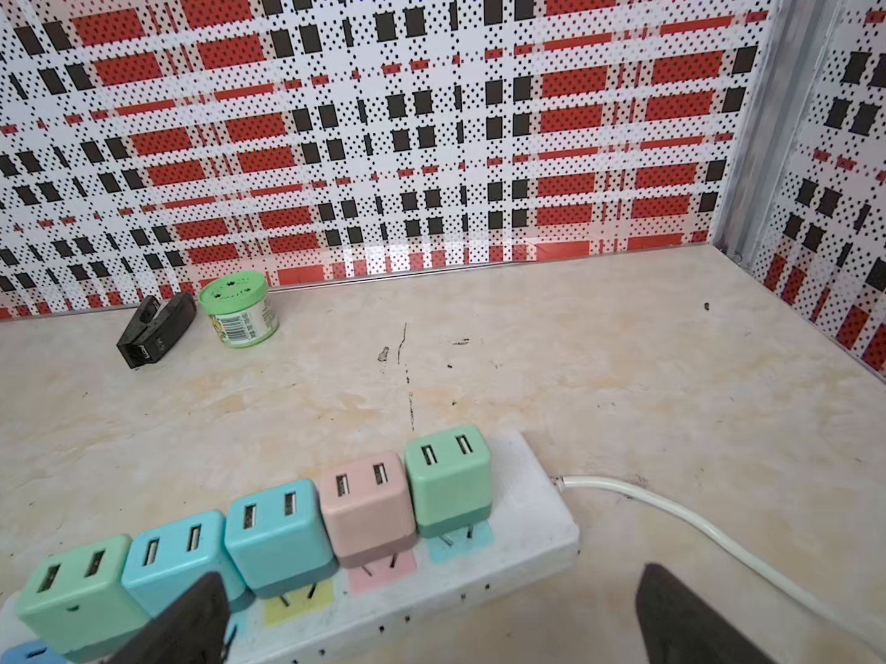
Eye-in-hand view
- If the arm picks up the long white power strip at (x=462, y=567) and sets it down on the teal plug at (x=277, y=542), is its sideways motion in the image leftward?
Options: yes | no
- yes
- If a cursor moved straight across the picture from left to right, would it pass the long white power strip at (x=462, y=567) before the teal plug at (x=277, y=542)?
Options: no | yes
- no
